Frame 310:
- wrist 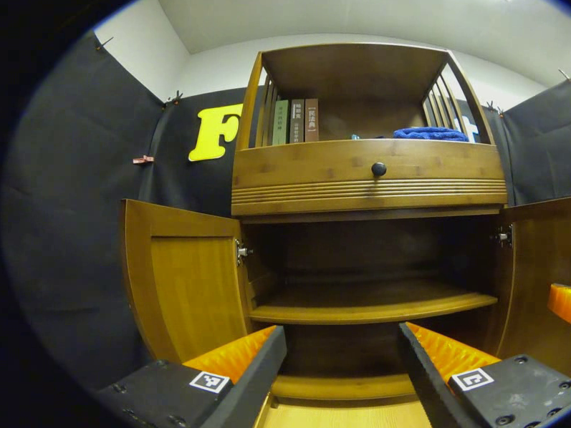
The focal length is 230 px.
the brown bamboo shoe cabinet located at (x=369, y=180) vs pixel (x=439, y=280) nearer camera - the brown bamboo shoe cabinet located at (x=369, y=180)
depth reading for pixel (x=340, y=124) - 31.1 in
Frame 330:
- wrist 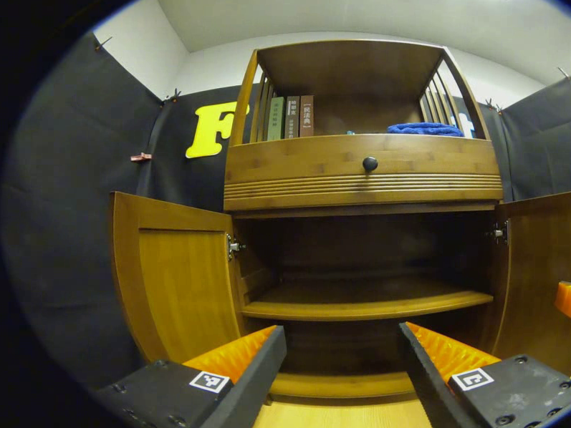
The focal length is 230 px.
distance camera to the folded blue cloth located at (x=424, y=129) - 16.4 in
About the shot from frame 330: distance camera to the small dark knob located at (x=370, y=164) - 13.9 in
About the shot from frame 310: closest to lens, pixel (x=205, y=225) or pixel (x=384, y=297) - pixel (x=205, y=225)
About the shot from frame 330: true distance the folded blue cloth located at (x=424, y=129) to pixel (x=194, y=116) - 40.2 in
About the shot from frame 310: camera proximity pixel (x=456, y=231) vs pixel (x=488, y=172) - pixel (x=488, y=172)
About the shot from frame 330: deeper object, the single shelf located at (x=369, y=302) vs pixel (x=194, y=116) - pixel (x=194, y=116)
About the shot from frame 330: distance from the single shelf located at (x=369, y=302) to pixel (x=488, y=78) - 66.0 in
